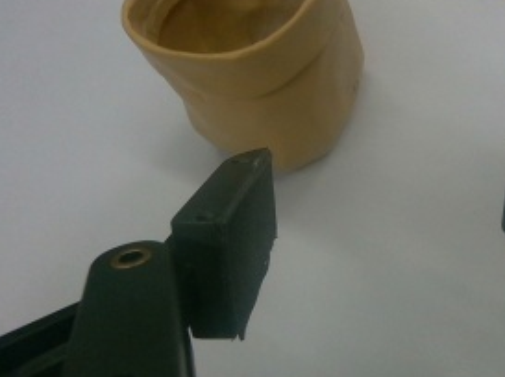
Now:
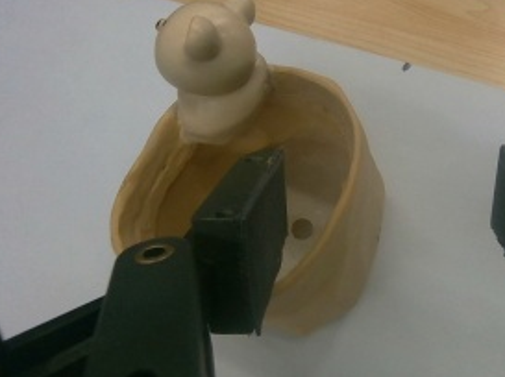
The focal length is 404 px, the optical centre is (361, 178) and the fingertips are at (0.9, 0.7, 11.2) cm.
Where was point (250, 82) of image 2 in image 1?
out of view
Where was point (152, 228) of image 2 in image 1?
[157, 34]
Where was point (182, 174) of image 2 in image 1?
[182, 4]
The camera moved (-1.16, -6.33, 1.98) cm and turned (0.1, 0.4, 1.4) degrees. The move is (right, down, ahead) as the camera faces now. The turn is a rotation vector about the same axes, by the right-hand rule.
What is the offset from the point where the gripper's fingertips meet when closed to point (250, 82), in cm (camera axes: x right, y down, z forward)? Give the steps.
In image 1: out of view, so can't triangulate
Depth ≈ 12.0 cm
Right of the camera = (x - centre x) × depth / focal length = (250 - 361) × 12.0 / 404 = -3.3 cm
Down from the camera = (y - centre y) × depth / focal length = (82 - 178) × 12.0 / 404 = -2.9 cm
Offset = (right, down, depth) - fingertips = (-3.3, -2.9, 12.0) - (0.9, 0.7, 11.2) = (-4.2, -3.6, 0.8) cm
Between the fingers? no
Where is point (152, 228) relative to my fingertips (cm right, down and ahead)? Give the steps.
In image 1: (157, 34)
Lens distortion: small
Corrected for the turn = (157, 34) rotated by (-0.1, -0.4, -1.4) degrees = (150, 39)
Parallax in y = 39 - 228 = -189 px
Pixels from centre = 39 - 178 = -139 px
Depth = (focal length × move down - pixels from centre × move ahead) / parallax = (404 × (-6.33) - (-139) × 1.98) / (-189) = (-2557.32 - (-275.22)) / (-189) = -2282.1 / (-189) = 12.1 cm
Right of the camera = (x - centre x) × depth / focal length = (152 - 361) × 12.1 / 404 = -6.3 cm
Down from the camera = (y - centre y) × depth / focal length = (228 - 178) × 12.1 / 404 = 1.5 cm
Offset = (right, down, depth) - fingertips = (-6.3, 1.5, 12.1) - (0.9, 0.7, 11.2) = (-7.2, 0.8, 0.9) cm
Between the fingers? no
